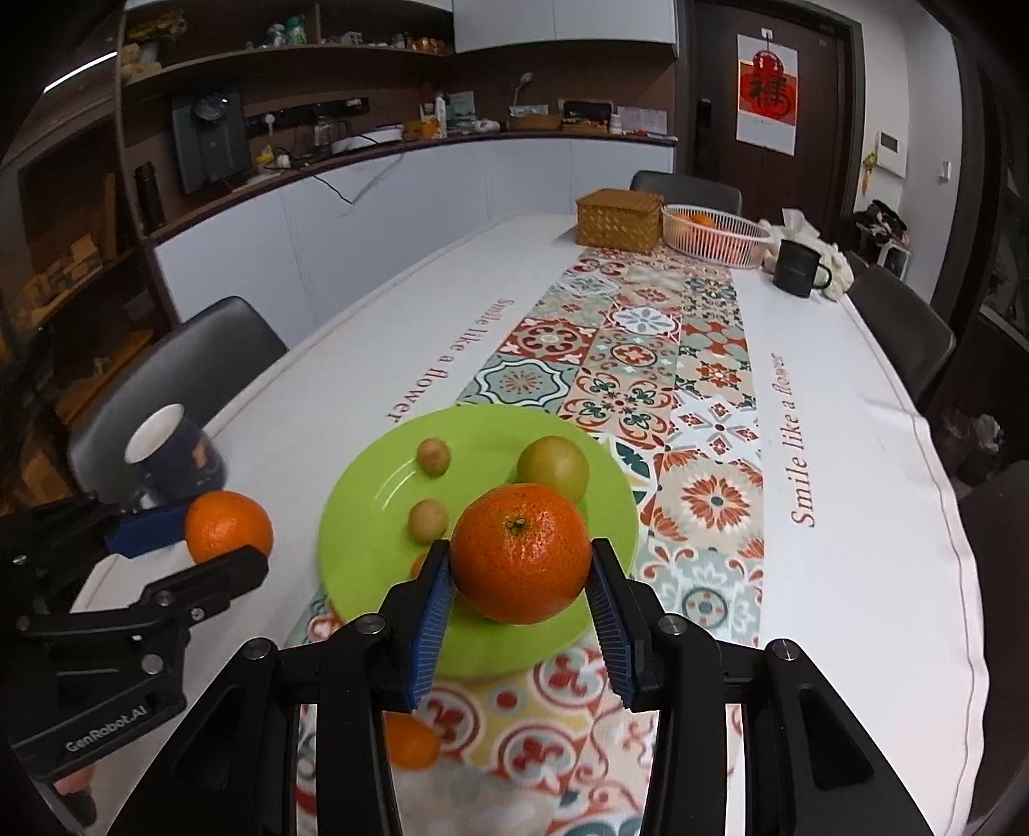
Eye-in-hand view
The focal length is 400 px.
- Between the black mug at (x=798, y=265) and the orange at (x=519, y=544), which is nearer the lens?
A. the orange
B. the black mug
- A
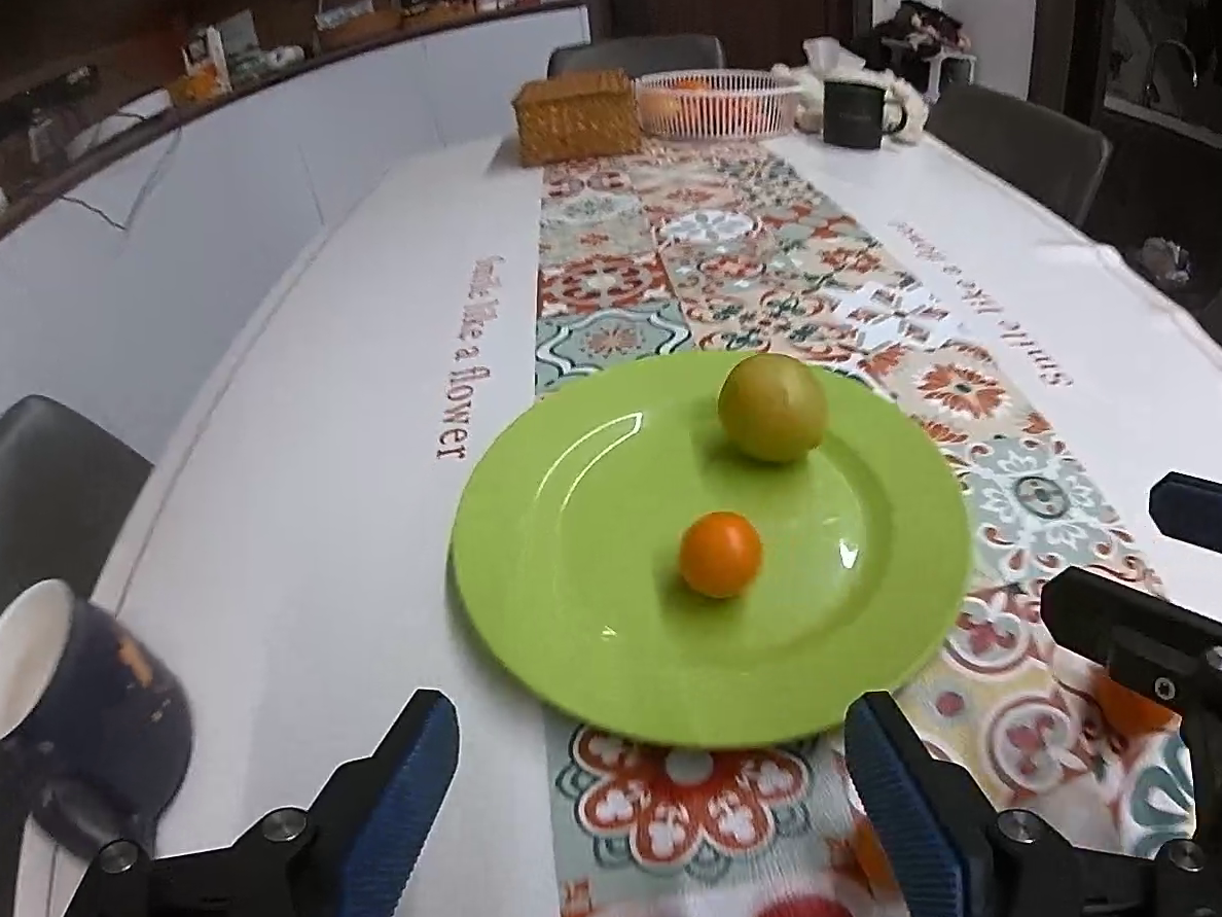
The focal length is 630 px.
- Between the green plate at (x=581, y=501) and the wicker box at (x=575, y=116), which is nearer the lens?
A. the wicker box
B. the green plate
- B
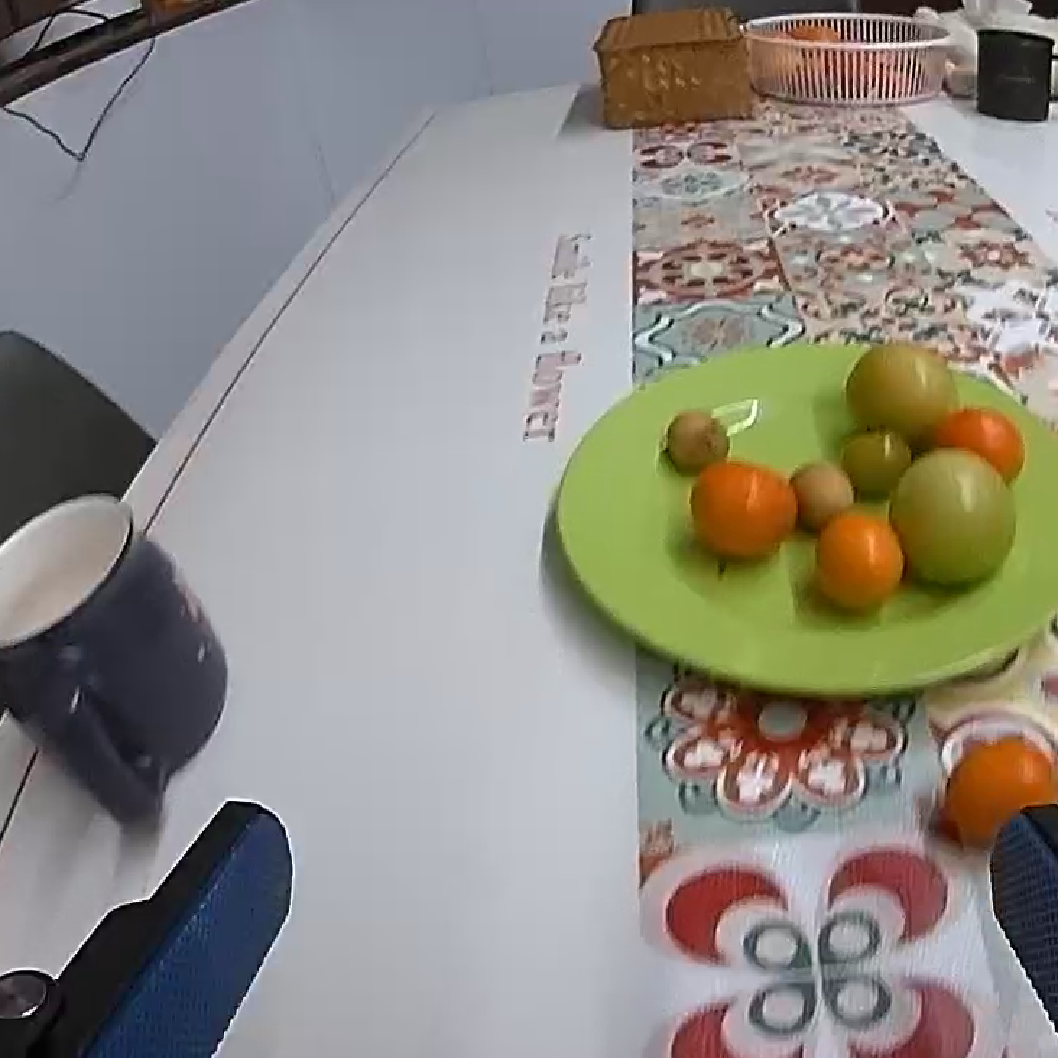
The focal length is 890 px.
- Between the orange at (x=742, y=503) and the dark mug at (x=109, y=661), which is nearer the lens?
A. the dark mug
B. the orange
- A
